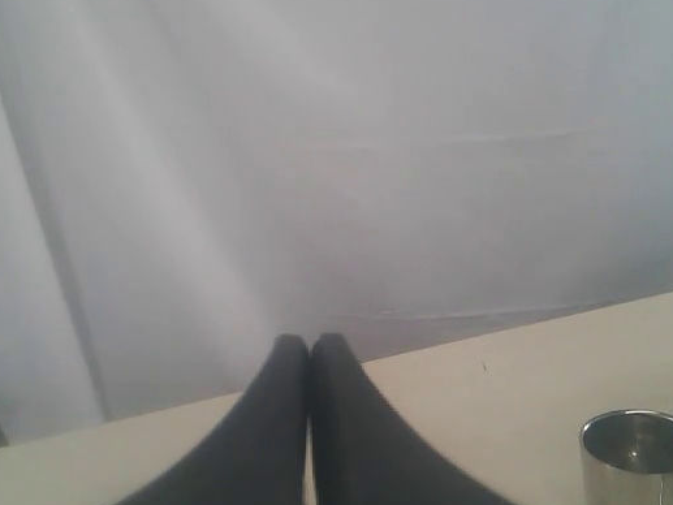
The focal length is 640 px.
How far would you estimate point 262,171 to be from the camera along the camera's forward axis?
814 millimetres

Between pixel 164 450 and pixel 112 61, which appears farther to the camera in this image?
pixel 112 61

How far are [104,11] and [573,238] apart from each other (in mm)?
677

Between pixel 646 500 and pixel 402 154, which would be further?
pixel 402 154

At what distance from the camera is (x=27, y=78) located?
2.397 ft

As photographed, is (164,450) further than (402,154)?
No

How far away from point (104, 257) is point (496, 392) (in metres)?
0.490

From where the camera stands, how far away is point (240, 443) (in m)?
0.076

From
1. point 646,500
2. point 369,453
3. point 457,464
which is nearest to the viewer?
point 369,453

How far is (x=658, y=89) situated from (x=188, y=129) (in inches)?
24.75

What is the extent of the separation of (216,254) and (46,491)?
0.341 metres

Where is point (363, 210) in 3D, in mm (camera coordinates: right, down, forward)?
(36, -56, 847)

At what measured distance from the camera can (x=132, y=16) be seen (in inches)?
29.33

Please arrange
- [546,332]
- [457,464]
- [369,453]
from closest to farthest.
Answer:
[369,453] < [457,464] < [546,332]

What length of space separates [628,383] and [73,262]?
0.629 m

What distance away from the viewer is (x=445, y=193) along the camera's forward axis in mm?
860

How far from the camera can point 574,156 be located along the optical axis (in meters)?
0.880

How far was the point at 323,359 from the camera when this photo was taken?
10.4cm

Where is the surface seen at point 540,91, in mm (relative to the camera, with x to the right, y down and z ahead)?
(270, -213, 854)

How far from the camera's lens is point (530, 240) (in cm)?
89.4

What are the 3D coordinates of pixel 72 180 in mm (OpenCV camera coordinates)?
(-320, -88, 766)

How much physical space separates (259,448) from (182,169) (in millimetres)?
753

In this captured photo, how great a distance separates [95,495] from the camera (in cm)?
55.9
